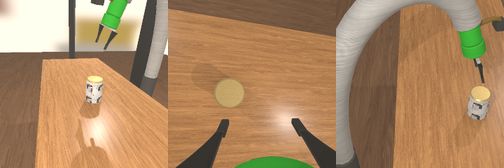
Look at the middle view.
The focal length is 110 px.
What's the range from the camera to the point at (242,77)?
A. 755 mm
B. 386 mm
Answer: B
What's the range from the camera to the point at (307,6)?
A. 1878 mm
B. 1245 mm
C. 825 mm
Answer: B
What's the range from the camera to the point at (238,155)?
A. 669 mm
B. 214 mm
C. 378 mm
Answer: C
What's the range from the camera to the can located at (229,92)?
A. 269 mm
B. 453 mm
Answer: A
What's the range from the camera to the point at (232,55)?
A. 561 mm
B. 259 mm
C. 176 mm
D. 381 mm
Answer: D
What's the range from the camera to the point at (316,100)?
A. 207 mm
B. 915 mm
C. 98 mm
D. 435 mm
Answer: D
